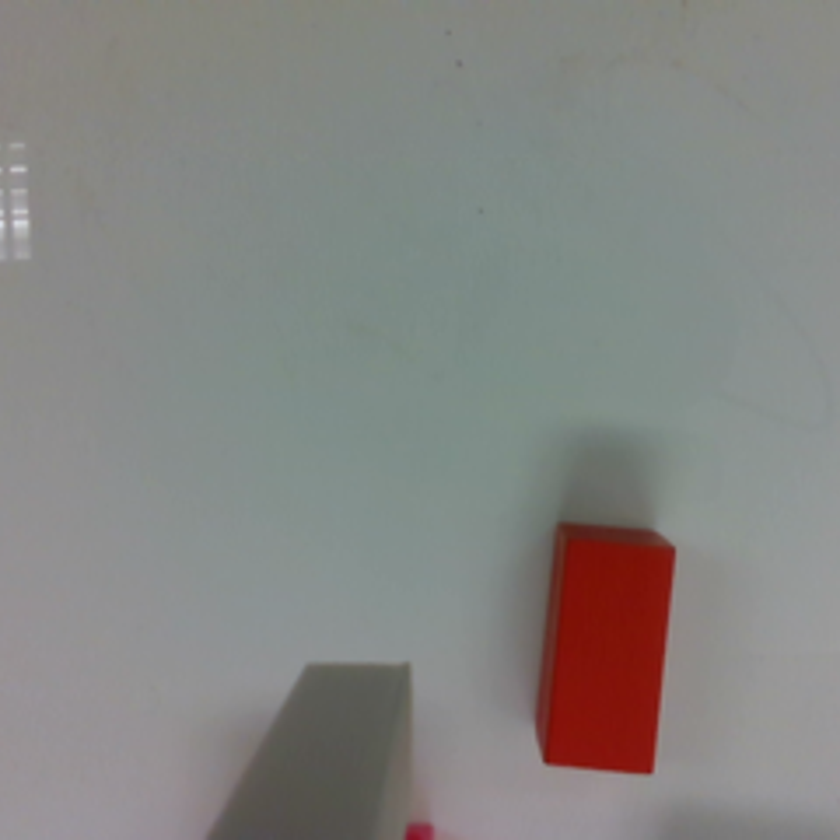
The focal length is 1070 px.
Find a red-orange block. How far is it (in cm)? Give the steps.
Position in the image: (610, 575)
Opposite edges: (593, 768), (617, 531)
Span in pixels = √((617 − 593)² + (768 − 531)²) = 238 px
True span ≈ 6.1 cm
Distance = focal length × true span / span in pixels = 1070 × 6.1 / 238 = 27.4 cm
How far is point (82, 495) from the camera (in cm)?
30.3
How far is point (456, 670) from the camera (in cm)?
30.4
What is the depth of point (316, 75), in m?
0.297
